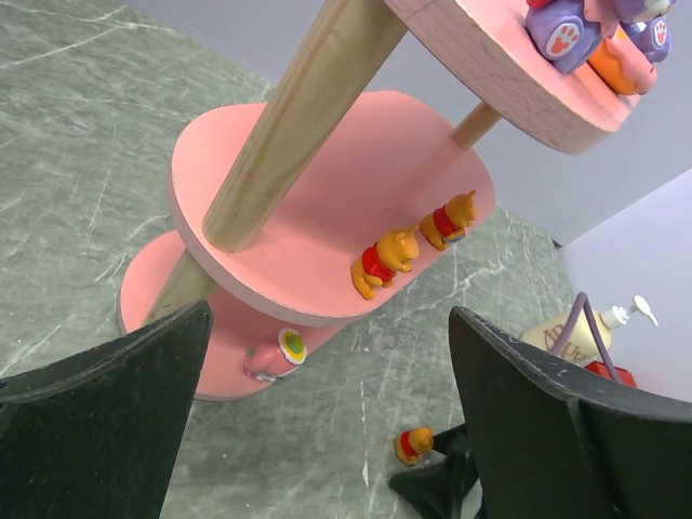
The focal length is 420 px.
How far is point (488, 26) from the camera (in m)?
0.128
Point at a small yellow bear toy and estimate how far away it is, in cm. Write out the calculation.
Pixel: (390, 256)
Endpoints: (354, 283), (415, 239)
Size in the image = sqrt((415 - 354)^2 + (283 - 239)^2) = 75 px
Physical size: about 4.9 cm
Depth = focal length * physical size / size in the image = 420 * 4.9 / 75 = 27.4 cm
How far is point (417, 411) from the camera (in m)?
0.508
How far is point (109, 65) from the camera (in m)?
0.527
